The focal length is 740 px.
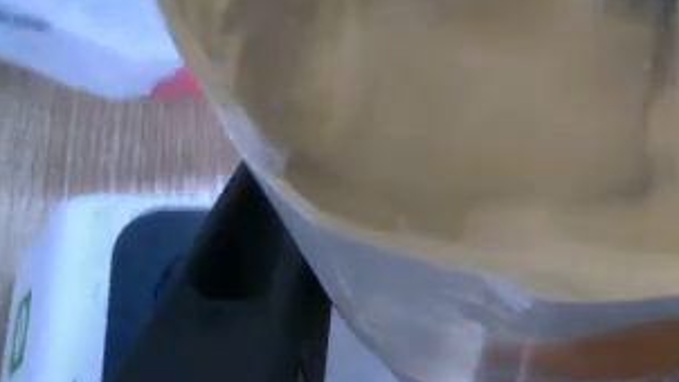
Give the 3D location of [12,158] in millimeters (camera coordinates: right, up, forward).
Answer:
(-93, 11, 232)

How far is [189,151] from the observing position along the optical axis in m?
0.260

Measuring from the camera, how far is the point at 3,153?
0.231 meters

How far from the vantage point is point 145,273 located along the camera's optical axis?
0.181m

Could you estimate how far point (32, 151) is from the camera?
236 millimetres

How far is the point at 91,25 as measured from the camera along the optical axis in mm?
231

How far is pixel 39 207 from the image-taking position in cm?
23.2

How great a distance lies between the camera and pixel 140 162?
0.251 m

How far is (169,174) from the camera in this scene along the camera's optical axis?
0.254 m

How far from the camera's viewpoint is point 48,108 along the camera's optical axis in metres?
0.243
